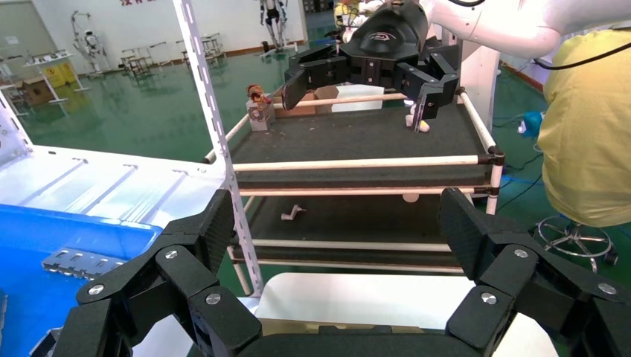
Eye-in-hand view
From the camera, how far is pixel (398, 109)? Answer in a sentence.
Relative to the camera, pixel (398, 109) sits at a depth of 64.7in.
Give me the depth of pixel (206, 202). Answer in a sentence.
The distance between the camera and pixel (206, 202) comes out to 24.3in.
How much larger is the depth of pixel (10, 241) than that of pixel (349, 44)? Answer in a sentence.
Measured from the camera, pixel (10, 241) sits behind pixel (349, 44) by 6.1in.
Okay, how far behind pixel (469, 160) does pixel (373, 260) sit? Answer in a sentence.
Relative to pixel (469, 160), pixel (373, 260) is further back by 12.6in.
Tell me the distance between the camera and pixel (427, 183). Answer in a sentence.
Pixel (427, 183) appears at a camera distance of 40.8in.
Pixel (373, 260) to pixel (469, 160), how far? Answer in a sentence.
A straight line from pixel (373, 260) to pixel (469, 160) would be 22.2in long.
In three-dimensional space, how far apart are pixel (206, 202) and pixel (10, 241)? Answer in a sentence.
A straight line from pixel (206, 202) to pixel (10, 241) would be 11.4in long.
